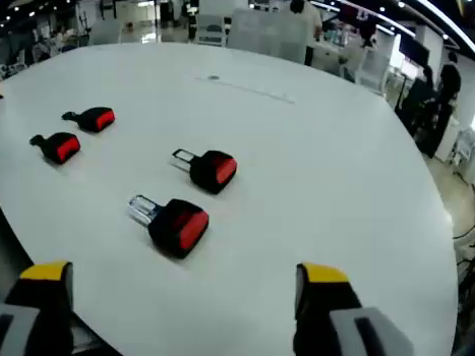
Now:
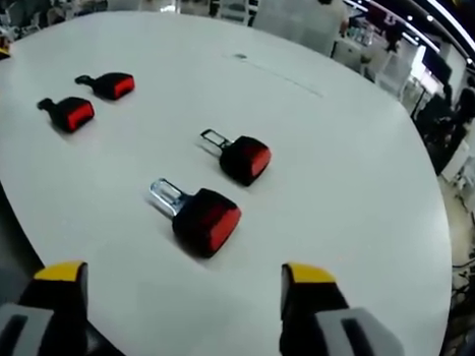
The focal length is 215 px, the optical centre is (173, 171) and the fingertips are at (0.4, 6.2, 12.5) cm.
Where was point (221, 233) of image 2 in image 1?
[190, 235]
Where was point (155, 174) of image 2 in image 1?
[133, 192]
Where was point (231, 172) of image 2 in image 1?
[200, 183]
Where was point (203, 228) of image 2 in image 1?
[173, 232]
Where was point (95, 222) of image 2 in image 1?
[85, 238]
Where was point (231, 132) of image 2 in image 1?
[200, 148]
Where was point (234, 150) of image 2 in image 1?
[201, 163]
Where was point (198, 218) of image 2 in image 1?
[169, 225]
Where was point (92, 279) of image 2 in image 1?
[76, 279]
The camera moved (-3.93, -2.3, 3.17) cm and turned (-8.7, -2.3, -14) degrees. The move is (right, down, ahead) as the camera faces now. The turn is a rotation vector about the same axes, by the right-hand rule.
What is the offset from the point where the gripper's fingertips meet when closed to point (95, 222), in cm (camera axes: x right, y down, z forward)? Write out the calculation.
In image 1: (85, 238)
Lens distortion: too large to triangulate
Depth ≈ 19.5 cm
Right of the camera ≈ -7.6 cm
Down from the camera ≈ 5.0 cm
From the fingertips = (right, down, depth) - fingertips = (-7.6, 5.0, 19.5) - (0.4, 6.2, 12.5) = (-8.0, -1.2, 7.0) cm
Between the fingers? no
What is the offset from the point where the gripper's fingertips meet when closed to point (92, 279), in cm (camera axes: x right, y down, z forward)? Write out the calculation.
In image 1: (76, 279)
Lens distortion: too large to triangulate
Depth ≈ 15.8 cm
Right of the camera ≈ -7.0 cm
Down from the camera ≈ 9.3 cm
From the fingertips = (right, down, depth) - fingertips = (-7.0, 9.3, 15.8) - (0.4, 6.2, 12.5) = (-7.4, 3.1, 3.3) cm
Between the fingers? no
